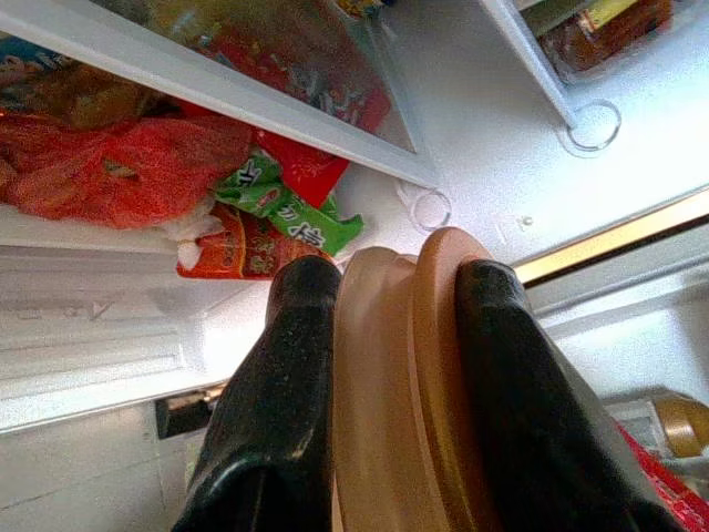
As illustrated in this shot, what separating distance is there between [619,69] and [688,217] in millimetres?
145

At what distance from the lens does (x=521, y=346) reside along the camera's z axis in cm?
6.5

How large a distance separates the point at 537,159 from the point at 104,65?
15.30 inches

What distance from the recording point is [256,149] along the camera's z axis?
0.400 metres

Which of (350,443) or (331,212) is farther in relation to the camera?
(331,212)

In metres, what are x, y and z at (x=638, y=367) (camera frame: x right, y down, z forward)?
(0.248, 0.090, 0.397)

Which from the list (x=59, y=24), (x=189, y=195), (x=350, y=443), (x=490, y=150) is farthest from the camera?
(x=490, y=150)

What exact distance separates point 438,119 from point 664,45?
210mm

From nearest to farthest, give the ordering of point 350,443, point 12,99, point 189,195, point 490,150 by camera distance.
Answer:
point 350,443, point 12,99, point 189,195, point 490,150

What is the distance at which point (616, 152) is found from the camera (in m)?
0.414

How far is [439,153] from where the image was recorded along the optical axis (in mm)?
501

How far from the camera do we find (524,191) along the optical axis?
1.518ft

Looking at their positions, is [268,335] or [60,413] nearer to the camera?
[268,335]

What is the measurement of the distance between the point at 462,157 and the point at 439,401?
0.458m

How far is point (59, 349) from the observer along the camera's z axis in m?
0.565

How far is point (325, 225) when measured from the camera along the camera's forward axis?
1.620ft

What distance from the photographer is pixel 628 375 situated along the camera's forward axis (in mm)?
403

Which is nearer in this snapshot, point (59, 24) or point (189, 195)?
point (59, 24)

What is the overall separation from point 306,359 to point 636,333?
420 millimetres

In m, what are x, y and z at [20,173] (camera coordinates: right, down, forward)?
(-0.245, -0.067, 0.322)

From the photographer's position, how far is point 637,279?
38.9 cm

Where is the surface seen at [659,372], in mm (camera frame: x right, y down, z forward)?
(260, 93, 386)

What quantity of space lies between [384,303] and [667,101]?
0.426 m
